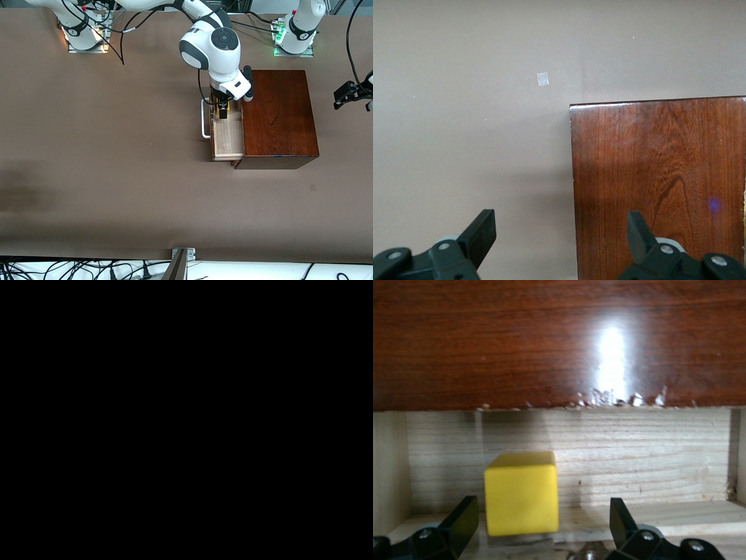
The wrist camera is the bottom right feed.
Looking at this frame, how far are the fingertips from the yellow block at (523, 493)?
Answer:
23 millimeters
